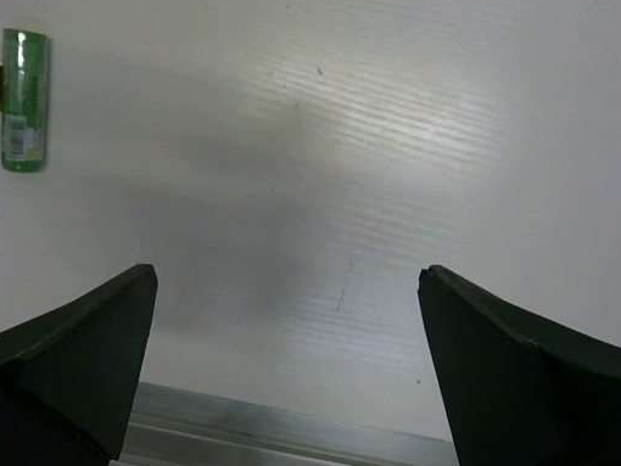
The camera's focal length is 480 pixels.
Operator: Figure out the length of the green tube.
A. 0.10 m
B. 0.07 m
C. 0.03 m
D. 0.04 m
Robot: B. 0.07 m
